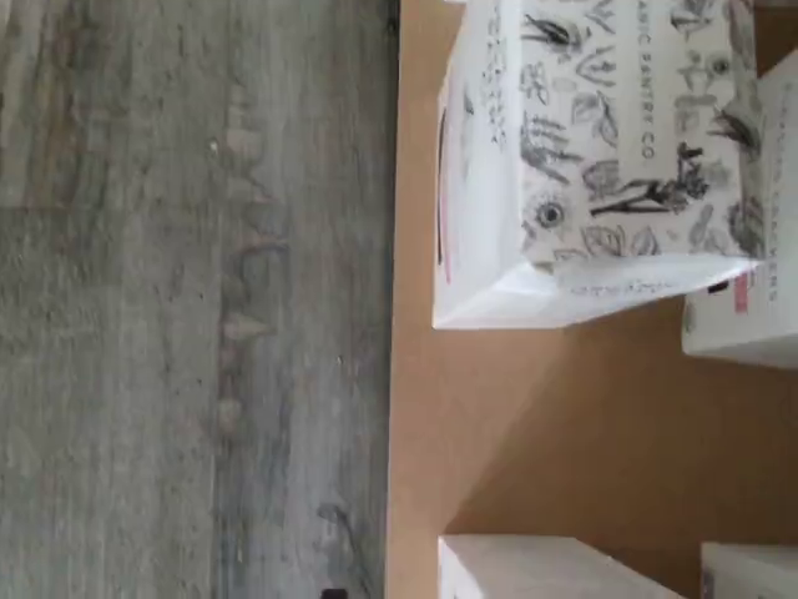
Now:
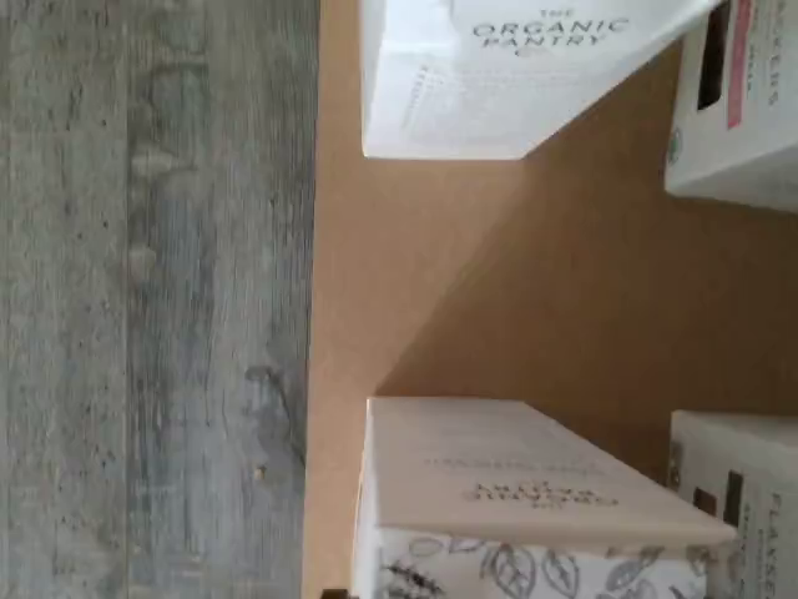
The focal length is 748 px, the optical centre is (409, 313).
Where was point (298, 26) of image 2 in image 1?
[363, 213]
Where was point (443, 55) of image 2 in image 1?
[542, 296]
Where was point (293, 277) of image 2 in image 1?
[359, 423]
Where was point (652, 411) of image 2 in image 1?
[685, 543]
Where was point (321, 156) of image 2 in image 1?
[397, 328]
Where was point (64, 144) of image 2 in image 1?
[166, 313]
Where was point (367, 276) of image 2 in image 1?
[436, 428]
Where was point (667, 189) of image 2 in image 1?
[685, 350]
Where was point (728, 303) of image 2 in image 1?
[742, 448]
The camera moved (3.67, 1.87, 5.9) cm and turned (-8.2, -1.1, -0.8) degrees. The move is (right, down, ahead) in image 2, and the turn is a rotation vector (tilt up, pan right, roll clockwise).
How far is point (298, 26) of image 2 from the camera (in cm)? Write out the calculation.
Match in image 1: (363, 213)
Lens distortion: small
With the camera's turn undone = (363, 213) rotated by (8.2, 1.1, 0.8) degrees = (378, 101)
Parallax in x = 378 - 298 = 80 px
Pixels from centre = 378 - 409 = -31 px
Depth = (focal length * move right - pixels from centre * move ahead) / parallax = (748 * 3.67 - (-31) * 5.9) / 80 = (2745.16 - (-182.9)) / 80 = 2928.06 / 80 = 36.6 cm
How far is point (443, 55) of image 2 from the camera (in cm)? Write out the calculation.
Match in image 1: (542, 296)
Lens distortion: small
With the camera's turn undone = (542, 296) rotated by (8.2, 1.1, 0.8) degrees = (560, 190)
Parallax in y = 190 - 55 = 135 px
Pixels from centre = 190 - 313 = -123 px
Depth = (focal length * move down - pixels from centre * move ahead) / parallax = (748 * 1.87 - (-123) * 5.9) / 135 = (1398.76 - (-725.7)) / 135 = 2124.46 / 135 = 15.7 cm
